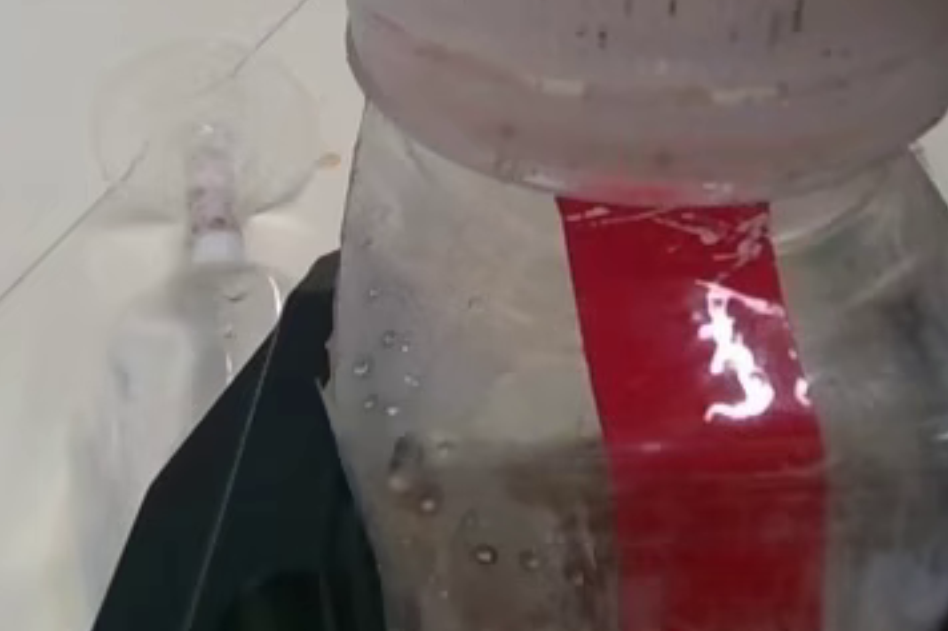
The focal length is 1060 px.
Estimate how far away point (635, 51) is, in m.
0.055
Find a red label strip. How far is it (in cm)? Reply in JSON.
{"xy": [712, 437], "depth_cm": 5.5}
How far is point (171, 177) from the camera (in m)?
0.360
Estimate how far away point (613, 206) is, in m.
0.060
